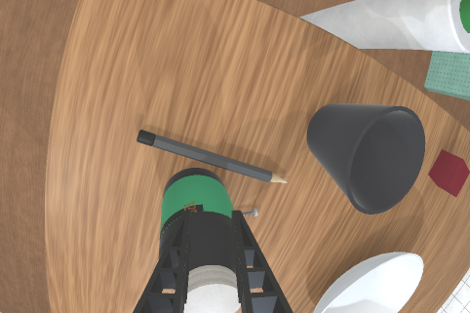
if the hand moves 0.96cm straight ahead, does it still fall short of the bottle
Reply YES or NO.
=> YES.
Determine the lateral and vertical displacement of the end effector required to align it with the bottle in the end effector's frame. Use centimeters.
=> Left 0.2cm, down 3.5cm.
I need to know whether the bolt is less than 7cm from the hand's fingertips. Reply YES or NO.
=> NO.
From the tips of the fingers, how far is it to the block, in centimeters?
=> 30.9cm.
How far is the cup laterally from where the fingertips are, in centimeters?
=> Right 13.7cm.
How far sideways must you move the gripper to be aligned with the bowl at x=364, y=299, in centimeters?
=> Right 22.9cm.
Which direction, left or right, aligns the end effector with the surface at x=104, y=72?
=> Left.
